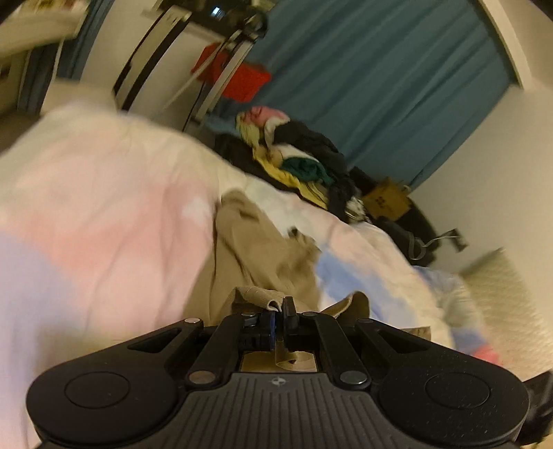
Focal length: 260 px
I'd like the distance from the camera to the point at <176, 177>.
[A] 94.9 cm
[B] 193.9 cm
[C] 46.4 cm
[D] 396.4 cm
C

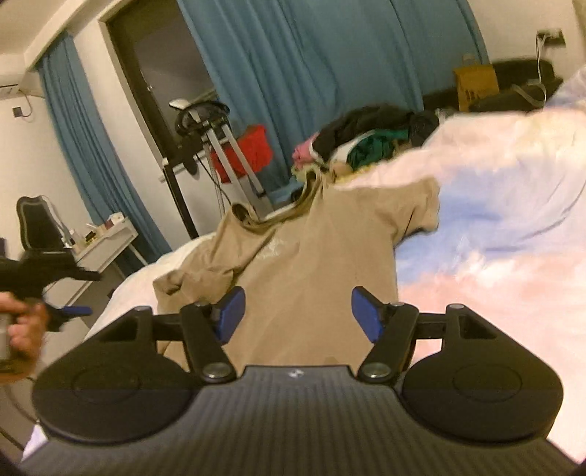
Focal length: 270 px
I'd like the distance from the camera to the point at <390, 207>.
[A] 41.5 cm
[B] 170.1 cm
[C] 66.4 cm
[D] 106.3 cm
A

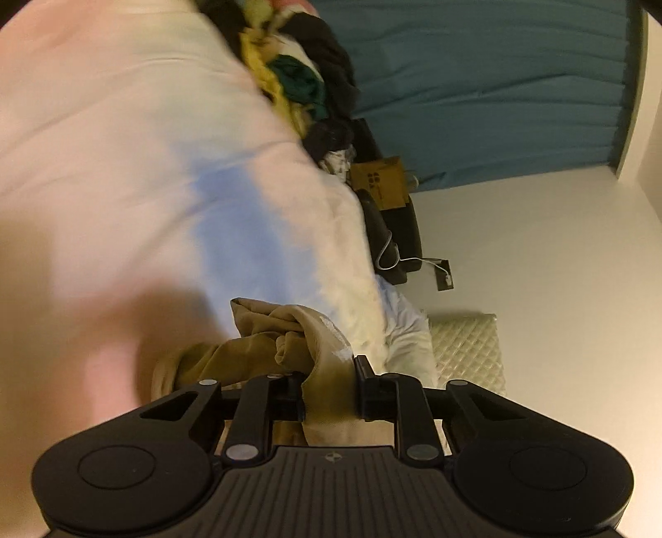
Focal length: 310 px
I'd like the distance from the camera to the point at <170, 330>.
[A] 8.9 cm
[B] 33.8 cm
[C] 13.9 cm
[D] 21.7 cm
D

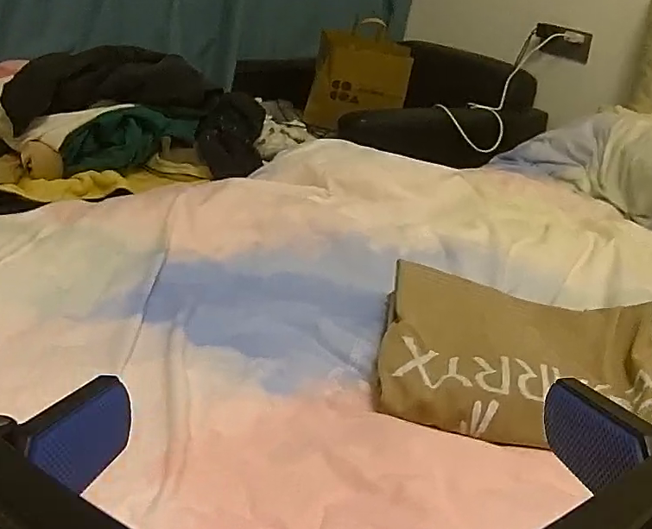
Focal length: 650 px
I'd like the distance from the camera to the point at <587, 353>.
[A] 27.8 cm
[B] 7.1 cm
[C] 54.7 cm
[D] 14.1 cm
C

